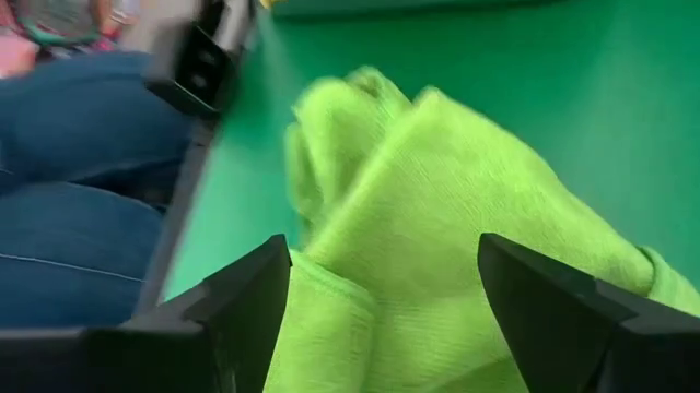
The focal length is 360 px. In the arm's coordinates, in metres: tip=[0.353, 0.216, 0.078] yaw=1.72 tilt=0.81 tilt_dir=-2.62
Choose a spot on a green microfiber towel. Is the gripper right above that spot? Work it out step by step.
Green microfiber towel: at (413, 176)
Spot straight below the gripper: (409, 275)
Offset right in the picture ≈ 0.007 m
Offset up in the picture ≈ 0.037 m
Picture right, in the arm's axes = (cos(yaw), sin(yaw)) = (cos(1.72), sin(1.72)) = (-0.149, 0.989)
Picture up, in the arm's axes = (-sin(yaw), cos(yaw)) = (-0.989, -0.149)
Move = offset right · picture right + offset up · picture up = 0.007 · (-0.149, 0.989) + 0.037 · (-0.989, -0.149) = (-0.038, 0.001) m
Target = tip + move = (0.353, 0.216) + (-0.038, 0.001) = (0.315, 0.217) m
Distance to move = √((-0.038)² + 0.001²) = 0.038 m
Lined up (within 0.02 m)? 0.038 ≥ 0.02, so no
